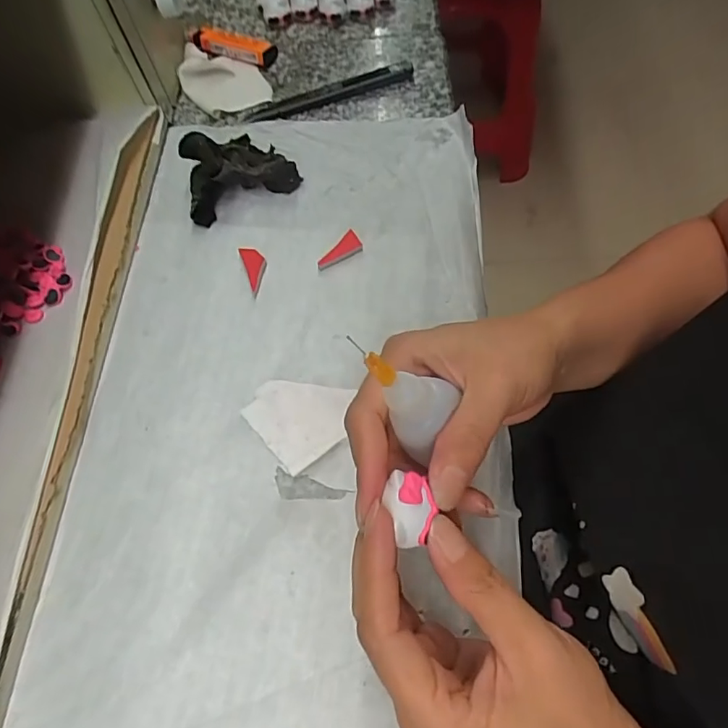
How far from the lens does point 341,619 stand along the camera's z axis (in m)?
0.25

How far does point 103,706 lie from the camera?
0.24 metres

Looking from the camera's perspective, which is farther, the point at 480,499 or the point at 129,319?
the point at 129,319

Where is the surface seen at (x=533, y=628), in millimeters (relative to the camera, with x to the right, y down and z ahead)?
(56, 87, 170)

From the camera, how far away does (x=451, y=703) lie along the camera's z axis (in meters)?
0.16

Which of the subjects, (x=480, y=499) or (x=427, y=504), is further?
(x=480, y=499)

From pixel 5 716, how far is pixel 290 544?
149 millimetres

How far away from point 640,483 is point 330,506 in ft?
0.50

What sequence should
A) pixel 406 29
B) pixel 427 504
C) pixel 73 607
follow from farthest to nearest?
pixel 406 29 > pixel 73 607 > pixel 427 504

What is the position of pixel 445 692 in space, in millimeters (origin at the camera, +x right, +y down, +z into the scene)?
(25, 102, 161)

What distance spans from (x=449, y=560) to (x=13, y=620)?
0.22 metres

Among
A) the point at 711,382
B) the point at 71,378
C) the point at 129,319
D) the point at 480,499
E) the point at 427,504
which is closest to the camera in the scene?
the point at 427,504

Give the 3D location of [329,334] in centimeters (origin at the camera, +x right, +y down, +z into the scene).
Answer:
(-2.2, -1.8, 32.5)

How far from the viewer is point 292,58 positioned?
457 millimetres

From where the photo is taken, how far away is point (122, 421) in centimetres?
30.6

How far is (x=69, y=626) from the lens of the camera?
257 millimetres

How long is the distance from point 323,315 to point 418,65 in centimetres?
26.2

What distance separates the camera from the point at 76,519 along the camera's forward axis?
0.28 metres

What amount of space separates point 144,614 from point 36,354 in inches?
6.63

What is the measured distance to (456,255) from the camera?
1.138 ft

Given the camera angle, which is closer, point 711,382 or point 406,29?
point 711,382

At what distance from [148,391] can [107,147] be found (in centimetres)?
18.8

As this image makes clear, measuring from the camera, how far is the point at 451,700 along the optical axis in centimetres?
16.1
